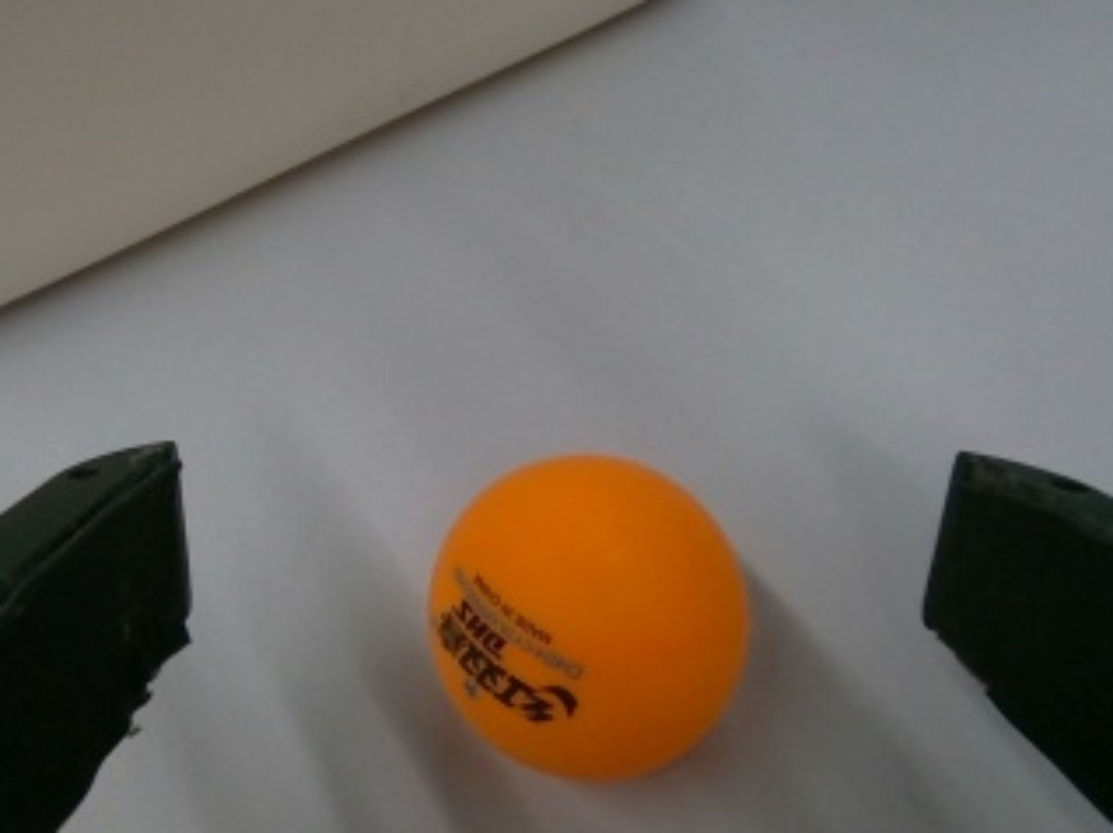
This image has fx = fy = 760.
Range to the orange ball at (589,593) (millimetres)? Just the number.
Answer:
83
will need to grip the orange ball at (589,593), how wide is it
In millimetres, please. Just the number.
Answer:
37
